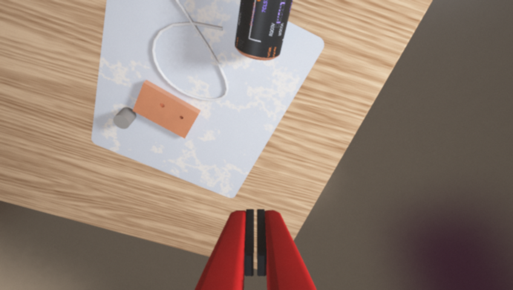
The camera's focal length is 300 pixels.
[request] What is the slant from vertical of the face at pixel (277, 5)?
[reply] 60 deg
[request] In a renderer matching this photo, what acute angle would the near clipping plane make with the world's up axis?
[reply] 52 deg
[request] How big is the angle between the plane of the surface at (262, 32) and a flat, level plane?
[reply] 7 deg
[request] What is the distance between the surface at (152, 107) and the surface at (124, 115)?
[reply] 4 cm
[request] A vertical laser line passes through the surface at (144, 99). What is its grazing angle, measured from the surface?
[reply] 90 deg
